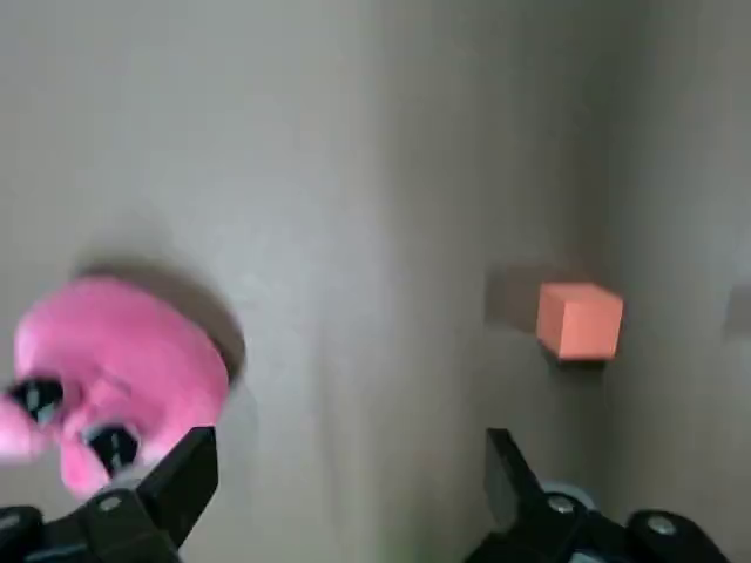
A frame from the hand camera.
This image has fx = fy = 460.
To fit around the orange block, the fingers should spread 3.4 in.
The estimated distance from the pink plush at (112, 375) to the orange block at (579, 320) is 17.1 in.
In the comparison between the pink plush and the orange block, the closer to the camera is the pink plush.
